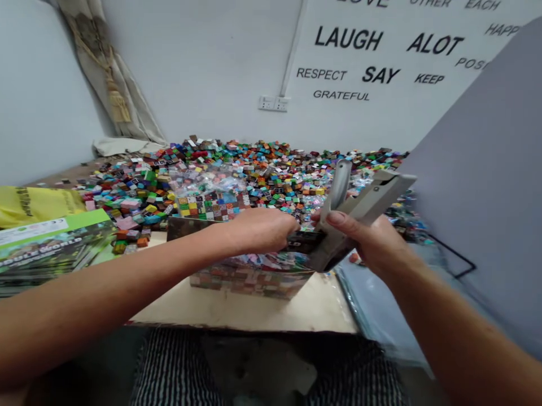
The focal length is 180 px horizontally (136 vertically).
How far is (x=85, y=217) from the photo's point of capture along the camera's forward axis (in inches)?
13.70

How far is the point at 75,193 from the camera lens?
44.6 centimetres

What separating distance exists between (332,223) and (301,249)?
11.3 centimetres

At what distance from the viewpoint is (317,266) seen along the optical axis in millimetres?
255

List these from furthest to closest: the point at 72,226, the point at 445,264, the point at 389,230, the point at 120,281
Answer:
the point at 445,264 > the point at 72,226 > the point at 389,230 > the point at 120,281

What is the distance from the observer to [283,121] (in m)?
1.156

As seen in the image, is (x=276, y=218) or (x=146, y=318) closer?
(x=276, y=218)

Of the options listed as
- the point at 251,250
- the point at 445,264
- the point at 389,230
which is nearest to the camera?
the point at 251,250

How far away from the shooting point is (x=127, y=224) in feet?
1.349

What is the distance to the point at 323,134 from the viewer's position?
49.16 inches

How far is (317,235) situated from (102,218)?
0.459 metres

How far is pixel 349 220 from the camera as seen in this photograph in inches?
7.64

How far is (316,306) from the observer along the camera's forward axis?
1.195 feet

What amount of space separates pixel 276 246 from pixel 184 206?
323mm

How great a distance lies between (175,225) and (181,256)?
0.111 m

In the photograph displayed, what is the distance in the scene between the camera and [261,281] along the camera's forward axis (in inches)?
12.24

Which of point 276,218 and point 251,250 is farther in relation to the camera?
point 276,218

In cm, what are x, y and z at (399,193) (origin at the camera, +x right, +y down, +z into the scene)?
(11.4, -1.1, 18.4)

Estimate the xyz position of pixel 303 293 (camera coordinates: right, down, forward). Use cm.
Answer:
(6.6, 25.1, 38.5)

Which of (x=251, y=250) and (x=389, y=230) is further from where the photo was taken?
(x=389, y=230)

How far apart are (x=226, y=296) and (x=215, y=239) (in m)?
0.270

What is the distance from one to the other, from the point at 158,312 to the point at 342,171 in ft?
1.388

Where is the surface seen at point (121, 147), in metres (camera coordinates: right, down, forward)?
(-0.884, -0.435, 0.941)
